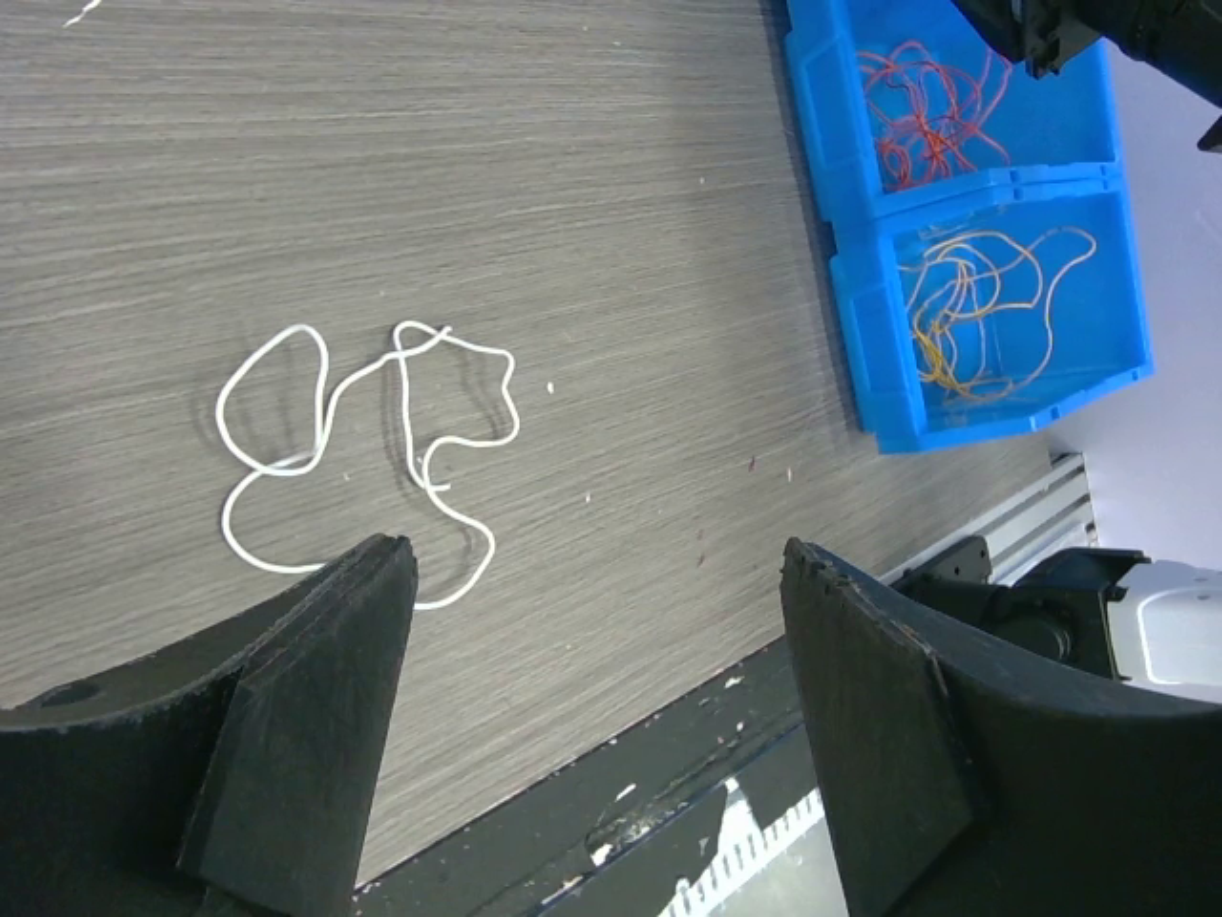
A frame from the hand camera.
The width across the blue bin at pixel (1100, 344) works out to 5.7 in.
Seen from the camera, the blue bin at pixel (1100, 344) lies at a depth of 22.9 in.
